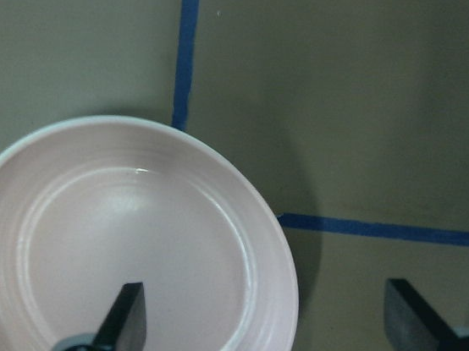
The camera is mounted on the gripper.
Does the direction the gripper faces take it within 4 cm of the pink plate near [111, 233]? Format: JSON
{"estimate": false}
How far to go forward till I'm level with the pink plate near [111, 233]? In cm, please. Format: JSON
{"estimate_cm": 8.8}
